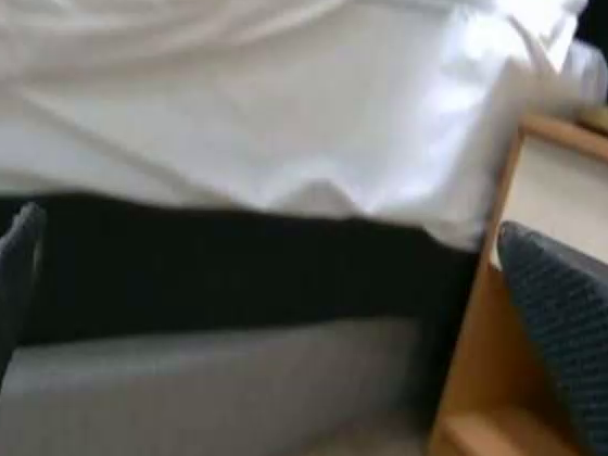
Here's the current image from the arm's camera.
### Find the distance between the point at (269, 91) and the camera.
[A] 28.5 cm
[B] 52.1 cm
[C] 95.2 cm
B

### What distance separates the point at (599, 148) from the point at (127, 450)?
[A] 40.5 cm
[B] 58.7 cm
B

### Give me the range from the camera to the point at (599, 148).
[A] 133.6 cm
[B] 64.6 cm
[C] 276.4 cm
B

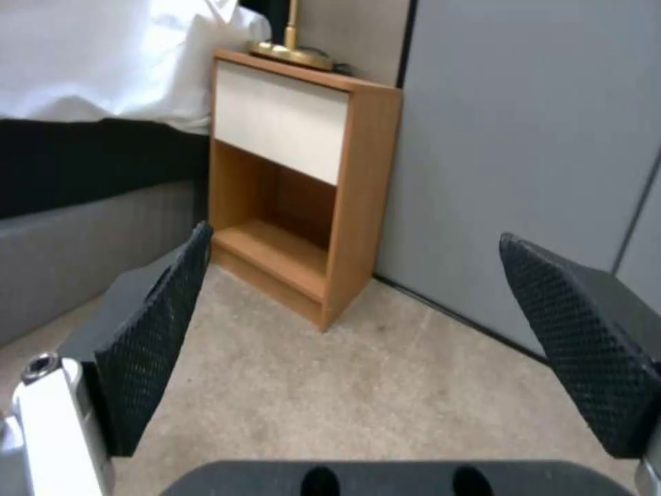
### Find the distance between the point at (363, 421) and the camera.
[A] 102.2 cm
[B] 58.0 cm
B

### What distance separates the point at (237, 27) from the point at (363, 421)?
[A] 73.1 cm
[B] 16.9 cm
[C] 152.4 cm
[D] 35.1 cm
A

### Give me the range from the camera to the point at (237, 27).
[A] 81.8 cm
[B] 119.3 cm
A

